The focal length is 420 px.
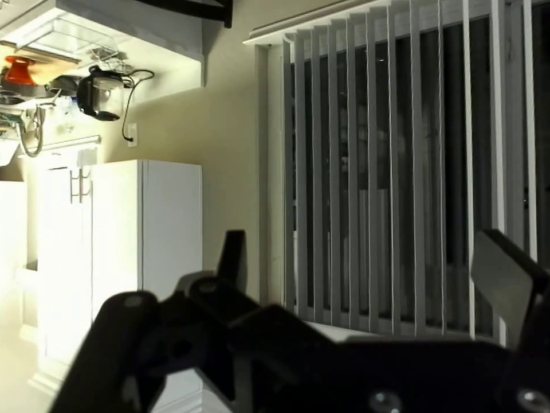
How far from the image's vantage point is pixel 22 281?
122.66 inches

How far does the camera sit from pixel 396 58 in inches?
64.64

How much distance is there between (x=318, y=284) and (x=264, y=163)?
0.620m

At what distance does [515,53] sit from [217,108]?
1.340 meters

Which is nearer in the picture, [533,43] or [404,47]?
[533,43]

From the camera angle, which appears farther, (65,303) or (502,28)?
(65,303)

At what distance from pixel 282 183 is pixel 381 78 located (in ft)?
2.025

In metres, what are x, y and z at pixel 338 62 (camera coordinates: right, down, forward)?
(0.275, -0.618, 1.806)

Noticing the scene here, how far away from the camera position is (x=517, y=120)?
1.367 m

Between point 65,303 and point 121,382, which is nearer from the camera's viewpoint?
point 121,382

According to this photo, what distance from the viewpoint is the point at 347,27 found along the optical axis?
1.780 metres

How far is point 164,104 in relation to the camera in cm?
237.6

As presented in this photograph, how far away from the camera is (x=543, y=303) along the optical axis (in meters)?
0.104

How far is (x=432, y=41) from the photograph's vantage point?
5.101ft

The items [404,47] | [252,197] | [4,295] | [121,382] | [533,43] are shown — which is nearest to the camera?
[121,382]

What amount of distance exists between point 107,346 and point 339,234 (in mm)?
1689

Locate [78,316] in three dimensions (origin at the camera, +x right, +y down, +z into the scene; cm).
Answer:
(-93.4, 52.6, 202.3)

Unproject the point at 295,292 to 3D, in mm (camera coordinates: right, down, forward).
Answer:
(90, 380, 1849)

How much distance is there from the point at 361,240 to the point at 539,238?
2.034 ft

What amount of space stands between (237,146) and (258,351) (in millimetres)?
2021

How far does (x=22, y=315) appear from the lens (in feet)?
10.186

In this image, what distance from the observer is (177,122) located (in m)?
2.314

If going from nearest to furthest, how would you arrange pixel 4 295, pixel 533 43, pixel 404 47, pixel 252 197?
pixel 533 43
pixel 404 47
pixel 252 197
pixel 4 295
